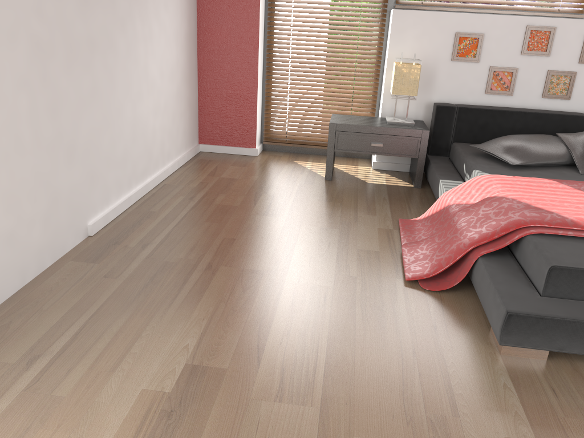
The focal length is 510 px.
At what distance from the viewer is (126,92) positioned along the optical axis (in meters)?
2.86

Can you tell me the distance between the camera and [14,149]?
6.40 ft

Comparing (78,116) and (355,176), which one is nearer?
(78,116)

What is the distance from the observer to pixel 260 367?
1685 mm

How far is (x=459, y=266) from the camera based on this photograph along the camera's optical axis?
2.28 metres

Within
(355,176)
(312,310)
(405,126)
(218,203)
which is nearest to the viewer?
(312,310)

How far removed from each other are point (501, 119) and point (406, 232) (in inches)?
57.5

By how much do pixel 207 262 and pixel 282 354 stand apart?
77cm

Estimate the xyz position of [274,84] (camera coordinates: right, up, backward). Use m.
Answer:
(-0.15, 1.15, -4.30)

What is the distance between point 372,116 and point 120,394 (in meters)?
3.26

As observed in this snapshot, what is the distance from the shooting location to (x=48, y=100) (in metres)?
2.14

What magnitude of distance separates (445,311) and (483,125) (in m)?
2.08

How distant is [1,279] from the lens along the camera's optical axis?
6.40 ft

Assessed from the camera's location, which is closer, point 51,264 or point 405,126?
point 51,264

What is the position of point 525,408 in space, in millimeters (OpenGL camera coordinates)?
(725, -587, -1570)

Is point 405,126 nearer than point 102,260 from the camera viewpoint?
No

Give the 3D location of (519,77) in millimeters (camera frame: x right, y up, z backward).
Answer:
(1681, 1041, -3731)

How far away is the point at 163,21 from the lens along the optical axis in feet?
10.9

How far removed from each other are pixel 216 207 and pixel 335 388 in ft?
5.55

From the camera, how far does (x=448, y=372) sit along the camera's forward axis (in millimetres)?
1712

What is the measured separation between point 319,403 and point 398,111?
2.86 metres

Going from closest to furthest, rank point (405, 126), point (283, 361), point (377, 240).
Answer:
point (283, 361) < point (377, 240) < point (405, 126)

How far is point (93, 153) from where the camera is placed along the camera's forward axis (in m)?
2.56
